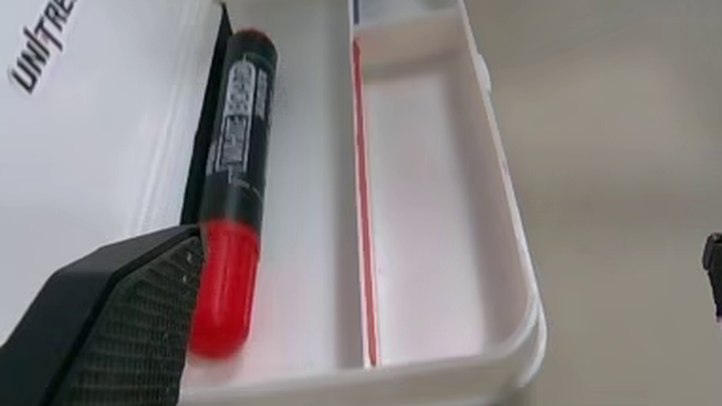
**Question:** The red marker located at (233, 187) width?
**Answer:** 1.5 centimetres.

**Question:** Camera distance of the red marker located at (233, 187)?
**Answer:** 18.2 centimetres.

